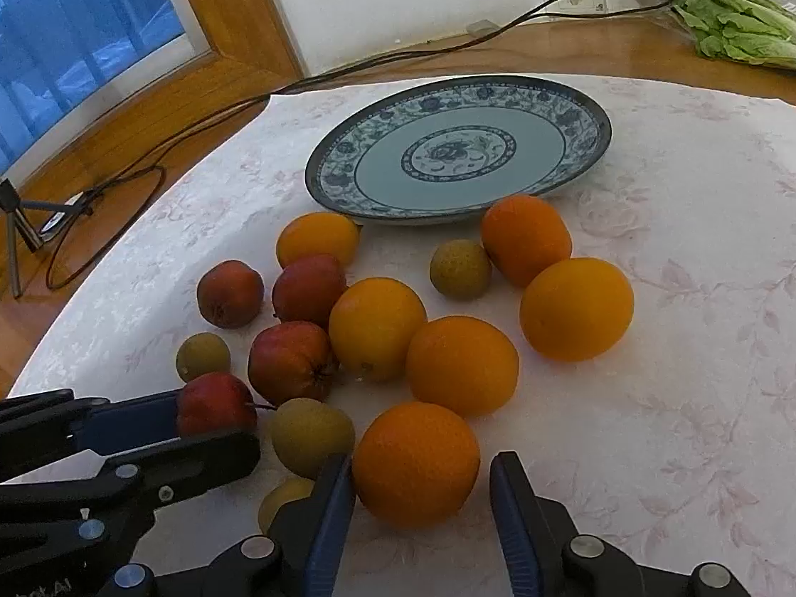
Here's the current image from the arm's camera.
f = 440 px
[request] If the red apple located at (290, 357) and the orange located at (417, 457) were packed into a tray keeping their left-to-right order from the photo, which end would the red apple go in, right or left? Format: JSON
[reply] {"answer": "left"}
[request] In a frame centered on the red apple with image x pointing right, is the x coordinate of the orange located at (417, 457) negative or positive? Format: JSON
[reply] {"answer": "positive"}
